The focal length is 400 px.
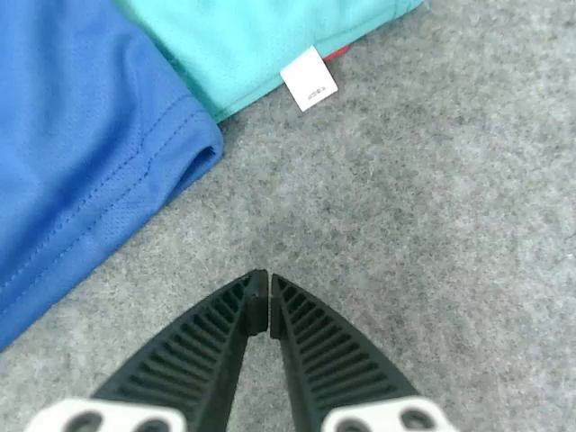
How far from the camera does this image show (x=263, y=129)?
144mm

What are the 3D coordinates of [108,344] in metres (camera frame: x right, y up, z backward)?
(-0.063, -0.043, -0.136)

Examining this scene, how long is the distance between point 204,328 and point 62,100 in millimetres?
94

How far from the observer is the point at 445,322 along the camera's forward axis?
138 millimetres

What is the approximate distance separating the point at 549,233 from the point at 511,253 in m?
0.015

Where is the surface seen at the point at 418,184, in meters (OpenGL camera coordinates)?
(0.043, 0.011, -0.142)

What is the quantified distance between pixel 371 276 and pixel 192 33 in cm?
10.3

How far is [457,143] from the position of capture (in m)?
0.144

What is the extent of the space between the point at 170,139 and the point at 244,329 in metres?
0.065

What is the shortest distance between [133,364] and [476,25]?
0.508ft

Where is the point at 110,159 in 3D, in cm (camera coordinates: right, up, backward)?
(-6.2, 1.9, -13.6)

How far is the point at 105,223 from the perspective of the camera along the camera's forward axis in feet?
0.442

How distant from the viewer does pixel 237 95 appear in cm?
13.9

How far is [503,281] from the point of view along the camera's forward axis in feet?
0.458

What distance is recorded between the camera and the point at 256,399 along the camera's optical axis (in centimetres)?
13.5

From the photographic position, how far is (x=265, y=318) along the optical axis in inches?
4.76

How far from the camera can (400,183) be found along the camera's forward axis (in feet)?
0.467
